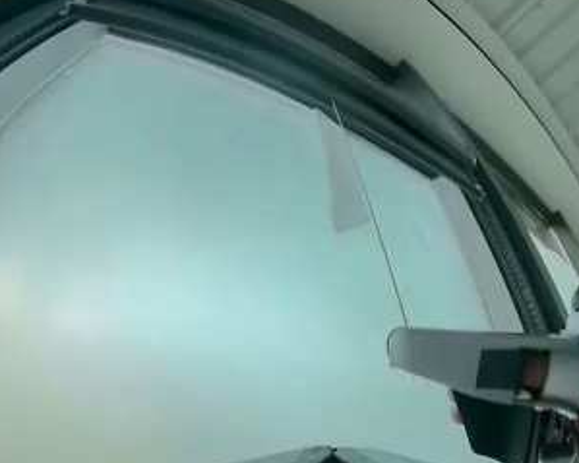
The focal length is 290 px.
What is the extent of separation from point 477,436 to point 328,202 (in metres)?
0.317

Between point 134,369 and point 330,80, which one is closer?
point 134,369

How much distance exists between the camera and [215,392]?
184 mm

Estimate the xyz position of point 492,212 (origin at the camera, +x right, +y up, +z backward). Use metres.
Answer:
(0.419, 0.059, -0.536)

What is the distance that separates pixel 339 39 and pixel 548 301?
3.546ft

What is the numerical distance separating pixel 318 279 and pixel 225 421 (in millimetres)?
167

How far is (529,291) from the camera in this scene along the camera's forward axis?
1.332 ft

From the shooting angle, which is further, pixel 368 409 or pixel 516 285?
pixel 516 285

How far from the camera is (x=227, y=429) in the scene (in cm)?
16.9

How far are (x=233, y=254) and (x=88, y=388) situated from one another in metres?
0.160

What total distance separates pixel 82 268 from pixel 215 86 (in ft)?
1.175

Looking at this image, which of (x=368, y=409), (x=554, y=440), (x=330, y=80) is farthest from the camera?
(x=330, y=80)

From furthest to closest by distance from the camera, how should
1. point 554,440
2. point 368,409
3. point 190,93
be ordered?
1. point 190,93
2. point 368,409
3. point 554,440

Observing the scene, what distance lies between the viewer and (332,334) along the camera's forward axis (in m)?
0.260

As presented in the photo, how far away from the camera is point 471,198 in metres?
0.574

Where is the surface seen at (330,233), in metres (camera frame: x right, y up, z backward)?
(0.049, -0.002, -0.354)

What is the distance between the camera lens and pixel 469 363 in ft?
0.357

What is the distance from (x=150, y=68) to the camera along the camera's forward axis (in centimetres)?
41.3

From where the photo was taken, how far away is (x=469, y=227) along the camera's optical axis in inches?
21.59

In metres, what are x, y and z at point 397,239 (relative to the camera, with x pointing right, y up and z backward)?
(0.163, -0.008, -0.426)

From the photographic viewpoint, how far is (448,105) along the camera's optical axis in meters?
1.206

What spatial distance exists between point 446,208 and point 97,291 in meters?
0.653

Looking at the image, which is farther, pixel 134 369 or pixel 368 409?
pixel 368 409
